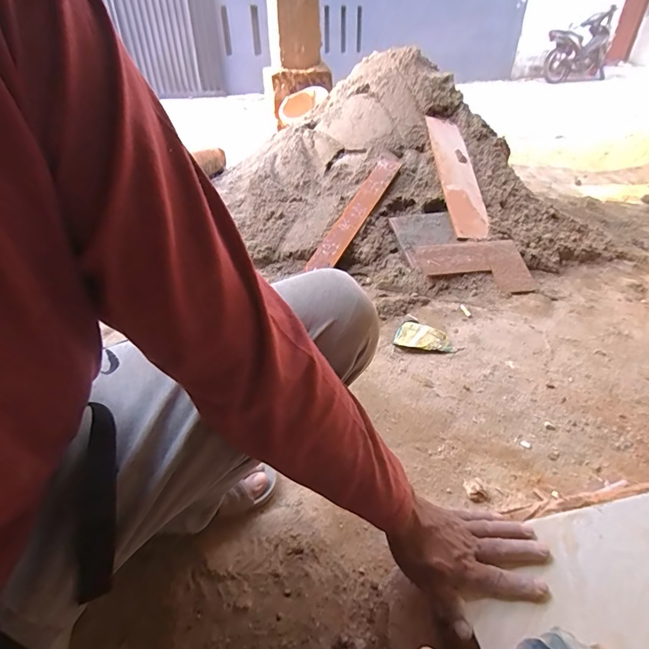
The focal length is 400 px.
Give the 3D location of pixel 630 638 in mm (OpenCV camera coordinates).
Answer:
(308, 316, 401)

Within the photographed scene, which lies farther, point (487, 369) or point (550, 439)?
point (487, 369)

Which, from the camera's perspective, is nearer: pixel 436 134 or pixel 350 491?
pixel 350 491

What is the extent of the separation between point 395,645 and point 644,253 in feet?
4.78

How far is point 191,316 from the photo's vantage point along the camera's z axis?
248 mm

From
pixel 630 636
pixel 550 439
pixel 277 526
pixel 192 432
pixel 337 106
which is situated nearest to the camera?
pixel 192 432

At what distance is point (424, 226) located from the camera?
114.7 cm

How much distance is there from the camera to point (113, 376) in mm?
398

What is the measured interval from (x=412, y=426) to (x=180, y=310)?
0.54 m

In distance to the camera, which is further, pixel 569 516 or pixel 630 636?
pixel 569 516

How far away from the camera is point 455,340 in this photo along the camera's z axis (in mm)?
885

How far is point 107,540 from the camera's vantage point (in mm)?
321

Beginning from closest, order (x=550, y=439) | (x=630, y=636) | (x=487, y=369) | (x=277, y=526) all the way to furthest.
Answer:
(x=630, y=636) < (x=277, y=526) < (x=550, y=439) < (x=487, y=369)

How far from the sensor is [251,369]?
280 millimetres

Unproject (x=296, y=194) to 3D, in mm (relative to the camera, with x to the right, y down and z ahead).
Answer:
(-92, -427, 1310)

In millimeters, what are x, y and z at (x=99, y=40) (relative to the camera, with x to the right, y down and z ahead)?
(-104, -132, 185)

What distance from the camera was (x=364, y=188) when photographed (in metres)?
1.24

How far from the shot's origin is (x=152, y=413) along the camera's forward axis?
1.153 ft

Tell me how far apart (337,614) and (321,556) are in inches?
2.71

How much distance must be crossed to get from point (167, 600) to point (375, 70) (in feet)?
5.59

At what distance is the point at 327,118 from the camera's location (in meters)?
1.57

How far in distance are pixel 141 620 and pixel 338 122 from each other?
5.056ft

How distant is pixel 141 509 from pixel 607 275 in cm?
132.7
